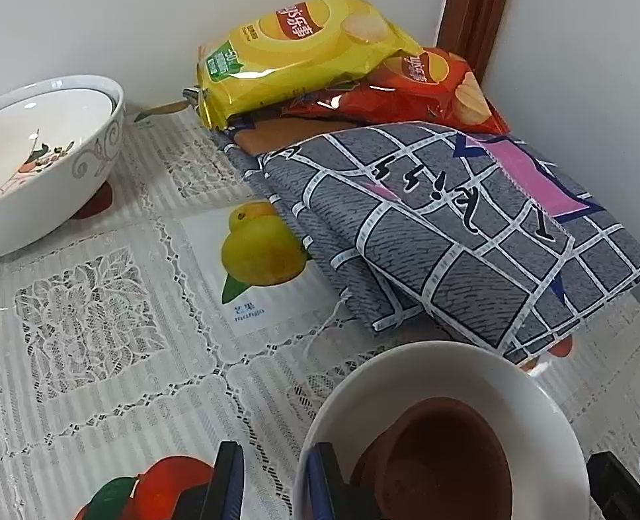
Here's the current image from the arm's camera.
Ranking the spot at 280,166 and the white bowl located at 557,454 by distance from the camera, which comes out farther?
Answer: spot at 280,166
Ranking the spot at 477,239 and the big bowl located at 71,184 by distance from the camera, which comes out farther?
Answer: spot at 477,239
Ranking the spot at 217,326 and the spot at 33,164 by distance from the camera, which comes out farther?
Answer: spot at 33,164
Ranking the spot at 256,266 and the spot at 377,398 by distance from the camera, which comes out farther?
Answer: spot at 256,266
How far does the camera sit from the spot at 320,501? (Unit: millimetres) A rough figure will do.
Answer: 86
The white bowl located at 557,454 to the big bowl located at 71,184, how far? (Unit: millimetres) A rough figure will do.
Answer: 284
